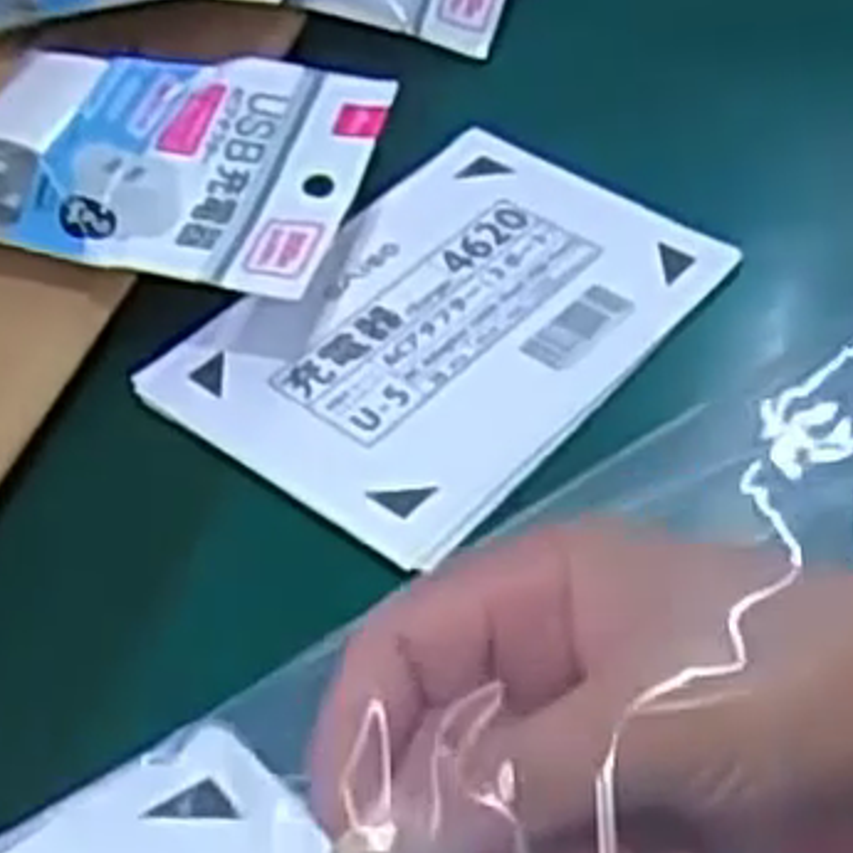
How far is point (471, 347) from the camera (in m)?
0.496
